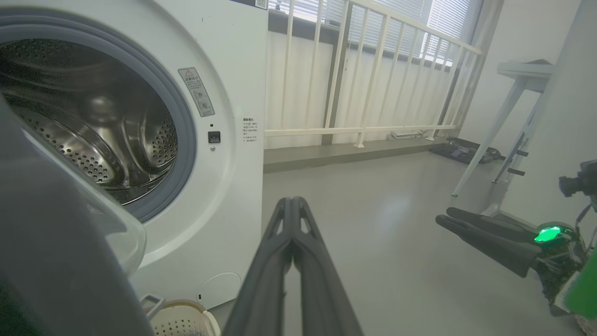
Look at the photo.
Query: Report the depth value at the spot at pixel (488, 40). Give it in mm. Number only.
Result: 2082
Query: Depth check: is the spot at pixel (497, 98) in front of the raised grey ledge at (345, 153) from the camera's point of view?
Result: Nope
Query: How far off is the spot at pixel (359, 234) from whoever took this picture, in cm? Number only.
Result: 92.4
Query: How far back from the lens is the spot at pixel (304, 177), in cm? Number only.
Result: 137.6
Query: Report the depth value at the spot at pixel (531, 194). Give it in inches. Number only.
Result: 41.0
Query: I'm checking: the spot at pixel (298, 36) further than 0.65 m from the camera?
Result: Yep
